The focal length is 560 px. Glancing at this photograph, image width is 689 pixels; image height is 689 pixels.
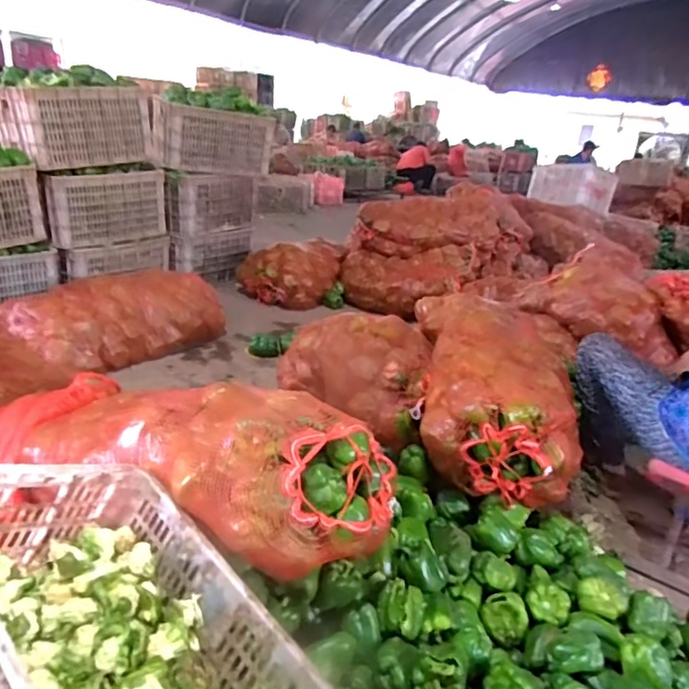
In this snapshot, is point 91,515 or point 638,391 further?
point 638,391

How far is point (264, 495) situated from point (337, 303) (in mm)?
1601

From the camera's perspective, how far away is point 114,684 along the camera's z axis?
0.671 m

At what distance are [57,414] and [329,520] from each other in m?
0.635

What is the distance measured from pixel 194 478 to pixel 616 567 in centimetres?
87.3

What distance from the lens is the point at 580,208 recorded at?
2352 mm

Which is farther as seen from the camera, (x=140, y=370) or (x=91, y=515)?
(x=140, y=370)

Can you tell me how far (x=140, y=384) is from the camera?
6.067 feet

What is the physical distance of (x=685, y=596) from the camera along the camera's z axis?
1.134m

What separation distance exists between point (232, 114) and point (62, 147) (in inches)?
25.05

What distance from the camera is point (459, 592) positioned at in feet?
3.576

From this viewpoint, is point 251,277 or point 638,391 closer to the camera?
point 638,391

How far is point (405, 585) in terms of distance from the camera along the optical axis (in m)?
1.032

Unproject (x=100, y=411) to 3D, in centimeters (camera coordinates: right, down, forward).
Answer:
(-48.4, 13.4, 110.4)

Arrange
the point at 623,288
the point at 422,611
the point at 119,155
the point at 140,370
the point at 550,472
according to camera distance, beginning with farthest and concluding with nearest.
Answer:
the point at 119,155 > the point at 140,370 > the point at 623,288 > the point at 550,472 > the point at 422,611

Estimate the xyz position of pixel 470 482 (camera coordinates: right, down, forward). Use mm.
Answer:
(276, 301, 1213)

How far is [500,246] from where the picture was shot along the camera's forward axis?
223.8 centimetres

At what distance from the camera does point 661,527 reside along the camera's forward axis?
49.01 inches

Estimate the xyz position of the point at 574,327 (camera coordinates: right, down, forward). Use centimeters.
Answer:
(69.1, -5.2, 167.4)

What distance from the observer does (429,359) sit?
141.0 centimetres

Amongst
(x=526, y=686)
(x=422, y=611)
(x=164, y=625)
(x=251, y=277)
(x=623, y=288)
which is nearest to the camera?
(x=164, y=625)

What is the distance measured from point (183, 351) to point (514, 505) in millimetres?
1288

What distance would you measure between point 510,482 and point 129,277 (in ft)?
5.126
